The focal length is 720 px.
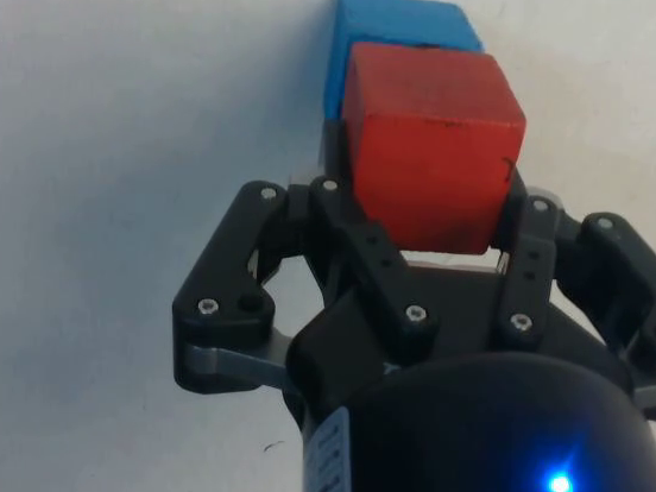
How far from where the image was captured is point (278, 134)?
333mm

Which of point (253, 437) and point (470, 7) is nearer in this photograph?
point (470, 7)

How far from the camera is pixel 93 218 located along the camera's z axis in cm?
35.6

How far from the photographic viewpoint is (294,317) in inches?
15.57

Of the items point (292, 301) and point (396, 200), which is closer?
point (396, 200)

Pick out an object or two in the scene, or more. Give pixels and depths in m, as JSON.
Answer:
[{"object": "blue cube", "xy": [391, 31], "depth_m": 0.261}, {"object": "red cube", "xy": [431, 143], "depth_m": 0.184}]

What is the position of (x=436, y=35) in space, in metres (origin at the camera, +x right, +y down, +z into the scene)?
(0.040, -0.077, 0.267)

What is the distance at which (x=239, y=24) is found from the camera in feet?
1.00

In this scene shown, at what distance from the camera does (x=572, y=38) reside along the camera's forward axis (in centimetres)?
31.2

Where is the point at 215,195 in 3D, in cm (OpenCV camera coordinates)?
(-5.4, -2.4, 35.1)

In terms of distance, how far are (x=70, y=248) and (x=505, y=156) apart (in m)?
0.25

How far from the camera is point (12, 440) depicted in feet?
1.47

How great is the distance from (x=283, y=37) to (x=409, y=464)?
0.776 ft

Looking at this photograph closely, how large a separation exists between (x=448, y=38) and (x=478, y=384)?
7.06 inches

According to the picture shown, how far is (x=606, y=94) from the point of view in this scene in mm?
327

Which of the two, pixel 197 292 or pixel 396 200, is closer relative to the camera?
pixel 197 292

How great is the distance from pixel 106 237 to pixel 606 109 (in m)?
0.25

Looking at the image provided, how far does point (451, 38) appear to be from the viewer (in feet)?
0.87
